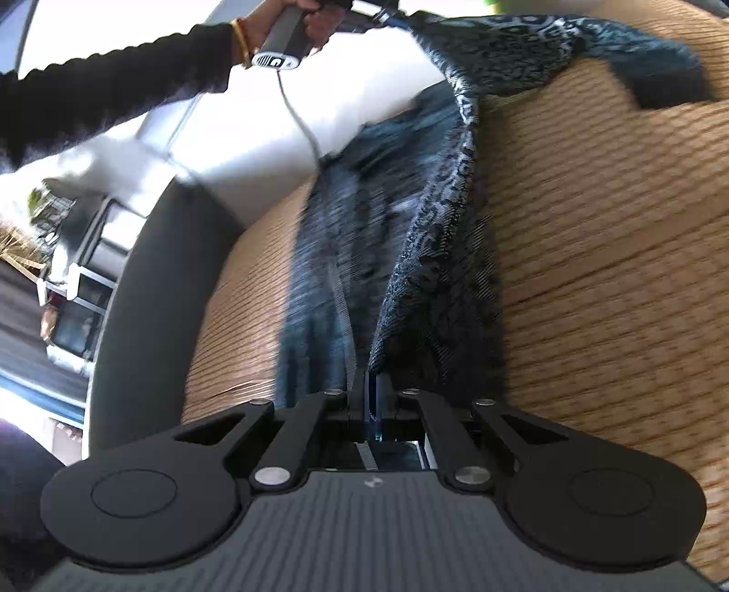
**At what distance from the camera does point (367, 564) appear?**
1.5 inches.

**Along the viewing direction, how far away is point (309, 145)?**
Around 26.7 inches.

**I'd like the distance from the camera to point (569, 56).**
The camera is 11.9 inches from point (569, 56).

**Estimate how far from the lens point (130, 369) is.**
About 23.9 inches.

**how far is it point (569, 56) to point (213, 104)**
About 27.1 inches, straight-line.

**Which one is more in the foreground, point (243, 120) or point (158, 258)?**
The closer one is point (243, 120).

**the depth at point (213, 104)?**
It's roughly 23.4 inches from the lens.

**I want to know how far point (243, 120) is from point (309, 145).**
6.4 inches

